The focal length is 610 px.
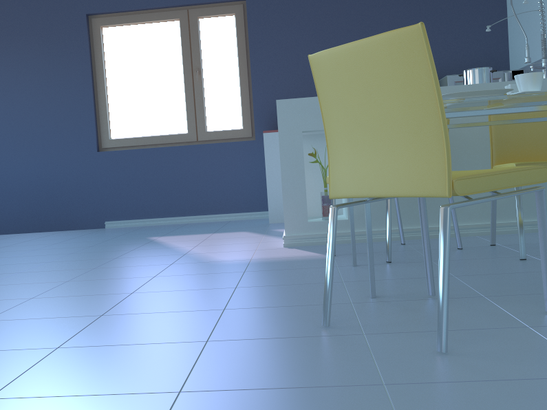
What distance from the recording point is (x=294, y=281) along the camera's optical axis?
7.51 feet

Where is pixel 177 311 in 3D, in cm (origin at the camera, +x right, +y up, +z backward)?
(-30, -33, -189)

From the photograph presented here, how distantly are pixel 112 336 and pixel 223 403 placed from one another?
2.07 feet

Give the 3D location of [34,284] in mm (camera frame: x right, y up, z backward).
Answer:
(-1035, -344, -2591)

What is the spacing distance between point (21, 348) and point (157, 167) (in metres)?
4.09

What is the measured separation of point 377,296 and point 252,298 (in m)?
0.41

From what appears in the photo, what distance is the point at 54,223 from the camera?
222 inches

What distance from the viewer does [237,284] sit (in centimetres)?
230

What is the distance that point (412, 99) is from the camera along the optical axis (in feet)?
4.40

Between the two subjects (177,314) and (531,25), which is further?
(531,25)

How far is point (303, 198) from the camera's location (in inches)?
131

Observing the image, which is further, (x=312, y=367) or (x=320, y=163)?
(x=320, y=163)

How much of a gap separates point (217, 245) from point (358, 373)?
2468 mm

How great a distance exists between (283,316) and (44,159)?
14.8 ft

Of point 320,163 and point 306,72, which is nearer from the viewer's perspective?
point 320,163

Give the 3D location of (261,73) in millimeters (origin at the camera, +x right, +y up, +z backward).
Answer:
(-112, 1183, -5478)

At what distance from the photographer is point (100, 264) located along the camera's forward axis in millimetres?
3103

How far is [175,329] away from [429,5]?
457 centimetres

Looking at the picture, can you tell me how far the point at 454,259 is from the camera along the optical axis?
101 inches

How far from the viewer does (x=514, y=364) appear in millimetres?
1225

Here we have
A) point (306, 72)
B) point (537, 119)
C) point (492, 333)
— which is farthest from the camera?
point (306, 72)

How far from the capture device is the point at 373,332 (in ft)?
4.98

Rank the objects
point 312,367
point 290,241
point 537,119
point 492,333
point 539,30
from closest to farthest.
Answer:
1. point 312,367
2. point 492,333
3. point 537,119
4. point 290,241
5. point 539,30
